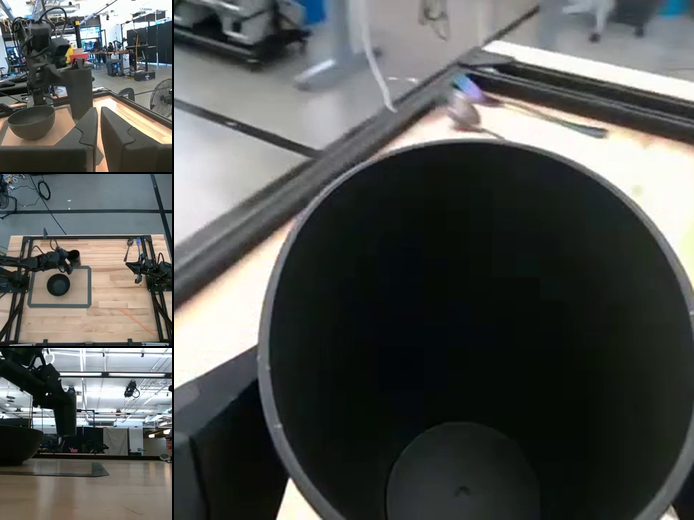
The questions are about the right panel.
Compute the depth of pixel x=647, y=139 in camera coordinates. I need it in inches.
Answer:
21.4 in
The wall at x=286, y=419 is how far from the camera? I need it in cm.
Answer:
7.4 cm
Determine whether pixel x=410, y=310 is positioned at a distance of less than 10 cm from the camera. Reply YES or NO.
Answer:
NO
